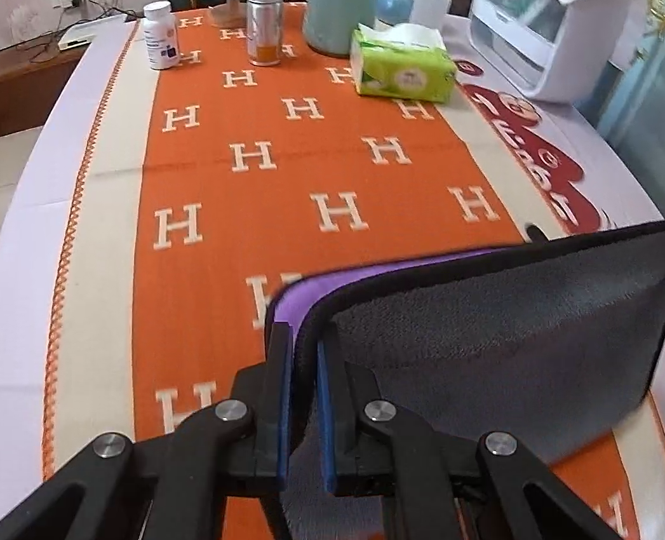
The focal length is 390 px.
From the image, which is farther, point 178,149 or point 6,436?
point 178,149

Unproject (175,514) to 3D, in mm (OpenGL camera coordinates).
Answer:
(-24, -40, -50)

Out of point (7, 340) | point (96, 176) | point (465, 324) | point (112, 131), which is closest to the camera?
point (465, 324)

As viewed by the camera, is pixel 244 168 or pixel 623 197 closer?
pixel 244 168

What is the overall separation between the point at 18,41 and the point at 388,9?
207.8 centimetres

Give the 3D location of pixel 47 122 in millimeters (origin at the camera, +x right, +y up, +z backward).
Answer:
(-391, 198, -406)

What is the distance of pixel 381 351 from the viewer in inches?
5.91

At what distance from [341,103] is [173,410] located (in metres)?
0.405

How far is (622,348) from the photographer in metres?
0.214

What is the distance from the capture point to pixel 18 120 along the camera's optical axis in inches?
54.54

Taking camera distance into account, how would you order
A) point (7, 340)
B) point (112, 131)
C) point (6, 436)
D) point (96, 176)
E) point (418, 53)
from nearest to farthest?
1. point (6, 436)
2. point (7, 340)
3. point (96, 176)
4. point (112, 131)
5. point (418, 53)

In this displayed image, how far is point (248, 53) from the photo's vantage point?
1.656 ft

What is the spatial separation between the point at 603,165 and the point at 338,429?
0.626m

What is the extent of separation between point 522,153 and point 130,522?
54.4 centimetres

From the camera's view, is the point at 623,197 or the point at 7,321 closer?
the point at 7,321

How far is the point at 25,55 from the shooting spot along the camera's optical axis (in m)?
1.254

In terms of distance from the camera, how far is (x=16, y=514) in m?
0.041

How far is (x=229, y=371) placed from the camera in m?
0.269

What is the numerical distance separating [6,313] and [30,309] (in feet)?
0.093

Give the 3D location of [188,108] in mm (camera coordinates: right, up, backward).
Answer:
(-179, 201, -435)

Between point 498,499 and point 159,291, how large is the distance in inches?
11.62

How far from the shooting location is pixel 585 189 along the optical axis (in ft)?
1.461

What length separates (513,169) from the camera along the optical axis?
1.438 ft
